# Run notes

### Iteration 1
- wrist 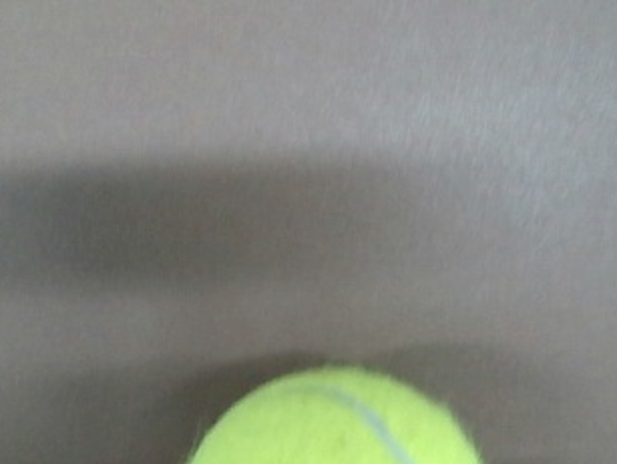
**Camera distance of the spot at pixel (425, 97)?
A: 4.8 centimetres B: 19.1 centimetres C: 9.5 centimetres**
B

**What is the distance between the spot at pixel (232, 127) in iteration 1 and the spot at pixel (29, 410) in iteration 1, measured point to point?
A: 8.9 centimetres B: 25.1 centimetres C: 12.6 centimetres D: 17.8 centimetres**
A


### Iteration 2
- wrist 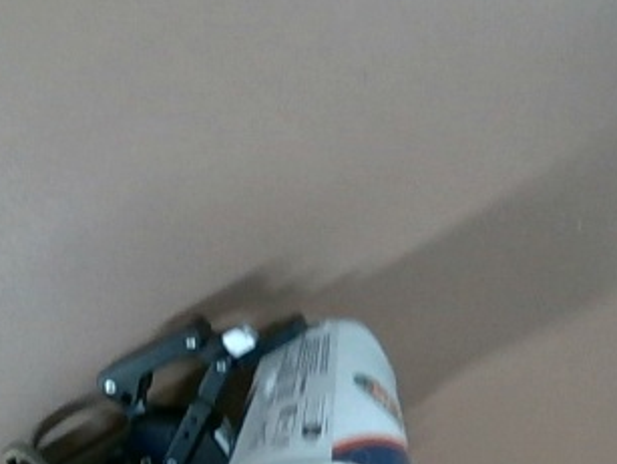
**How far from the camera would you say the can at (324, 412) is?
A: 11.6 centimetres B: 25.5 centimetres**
B

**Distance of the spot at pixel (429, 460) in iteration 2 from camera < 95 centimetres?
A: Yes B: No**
A


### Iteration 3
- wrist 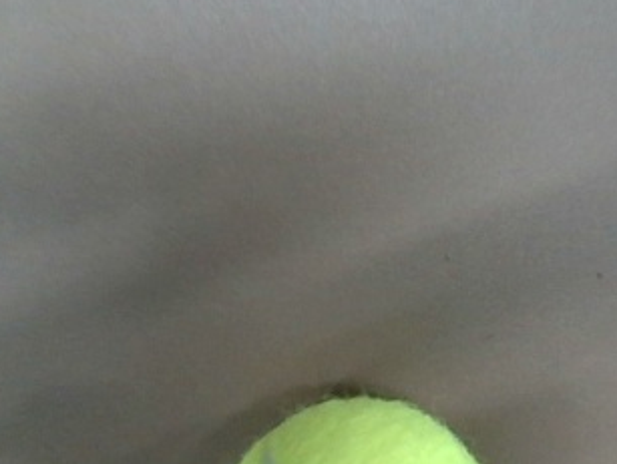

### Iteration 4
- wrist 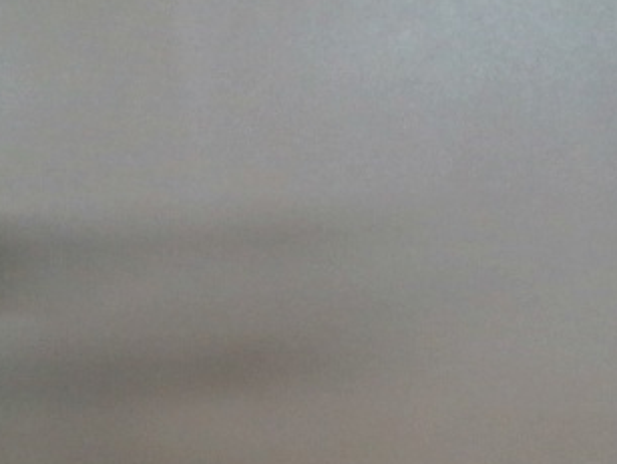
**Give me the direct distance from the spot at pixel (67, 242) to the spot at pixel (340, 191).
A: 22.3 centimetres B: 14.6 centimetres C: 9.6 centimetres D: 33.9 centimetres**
A

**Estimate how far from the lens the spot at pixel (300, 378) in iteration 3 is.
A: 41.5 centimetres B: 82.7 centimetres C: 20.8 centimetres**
C

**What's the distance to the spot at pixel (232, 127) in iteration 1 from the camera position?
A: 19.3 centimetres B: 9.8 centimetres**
A

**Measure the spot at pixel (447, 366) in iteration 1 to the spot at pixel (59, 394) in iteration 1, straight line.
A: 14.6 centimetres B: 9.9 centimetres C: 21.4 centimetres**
B

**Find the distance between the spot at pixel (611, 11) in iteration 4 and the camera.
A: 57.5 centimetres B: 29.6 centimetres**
A

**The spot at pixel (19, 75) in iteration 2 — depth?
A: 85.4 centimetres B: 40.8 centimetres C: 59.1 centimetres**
B

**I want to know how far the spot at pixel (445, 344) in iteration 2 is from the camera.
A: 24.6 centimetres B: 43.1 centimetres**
B

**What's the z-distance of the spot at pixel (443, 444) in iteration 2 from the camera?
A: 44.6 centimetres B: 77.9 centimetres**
A

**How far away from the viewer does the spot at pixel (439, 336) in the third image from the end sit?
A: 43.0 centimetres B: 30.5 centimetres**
A

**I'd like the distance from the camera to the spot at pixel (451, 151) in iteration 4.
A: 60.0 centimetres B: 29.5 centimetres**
A

